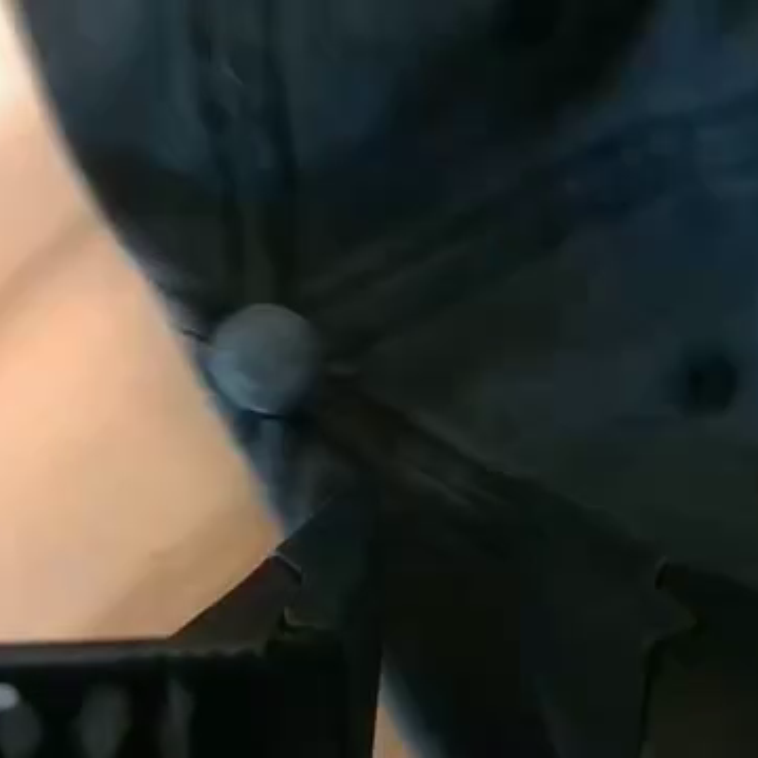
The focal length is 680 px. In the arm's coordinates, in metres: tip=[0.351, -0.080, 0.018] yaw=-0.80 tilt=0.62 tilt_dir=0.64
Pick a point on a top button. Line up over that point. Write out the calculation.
Top button: pixel (264, 352)
Going straight down, the gripper lands at: (443, 510)
Gap right in the picture ≈ -0.032 m
Gap up in the picture ≈ 0.026 m
Picture right, in the arm's axes = (cos(yaw), sin(yaw)) = (cos(-0.80), sin(-0.80)) = (0.697, -0.717)
Picture up, in the arm's axes = (-sin(yaw), cos(yaw)) = (0.717, 0.697)
Move = gap right · picture right + gap up · picture up = -0.032 · (0.697, -0.717) + 0.026 · (0.717, 0.697) = (-0.004, 0.041) m
Goal = tip + move = (0.351, -0.080) + (-0.004, 0.041) = (0.347, -0.039) m
Distance to move = √((-0.004)² + 0.041²) = 0.041 m
Lined up already (within 0.02 m)? 0.041 ≥ 0.02, so no
